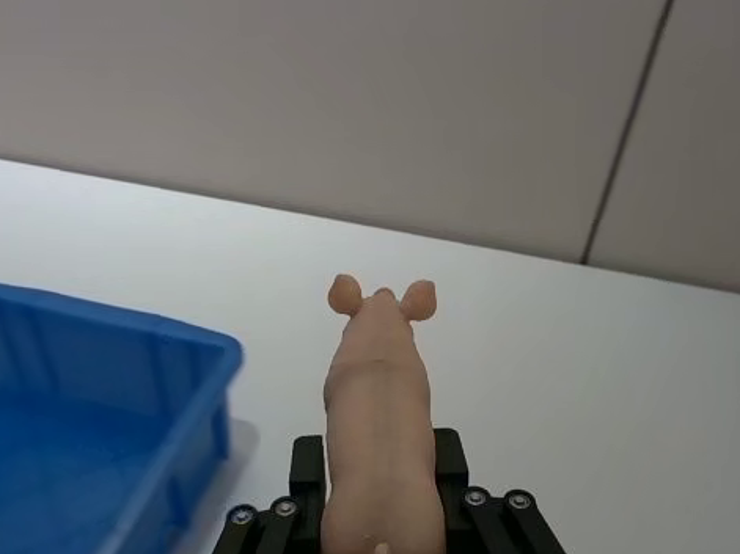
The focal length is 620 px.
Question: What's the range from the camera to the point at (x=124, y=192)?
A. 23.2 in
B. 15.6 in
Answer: A.

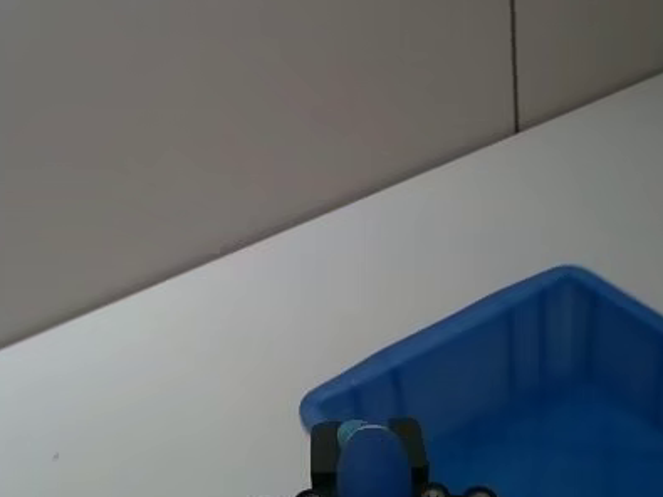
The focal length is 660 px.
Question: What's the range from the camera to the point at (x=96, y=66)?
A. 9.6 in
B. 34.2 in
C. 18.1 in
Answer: C.

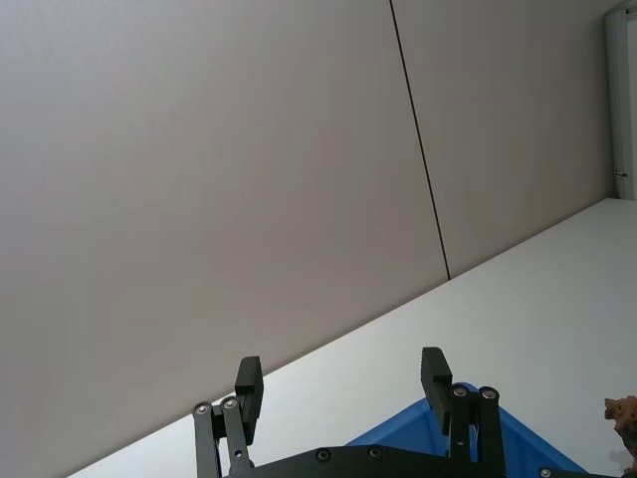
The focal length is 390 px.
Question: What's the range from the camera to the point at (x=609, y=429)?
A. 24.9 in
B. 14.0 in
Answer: B.

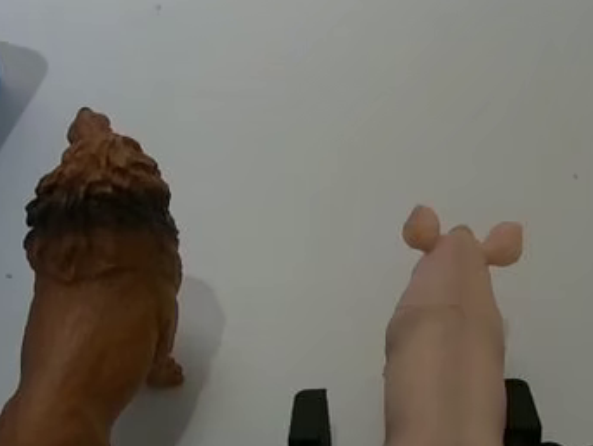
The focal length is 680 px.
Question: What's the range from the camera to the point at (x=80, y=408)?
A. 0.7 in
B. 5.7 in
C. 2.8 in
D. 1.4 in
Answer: B.

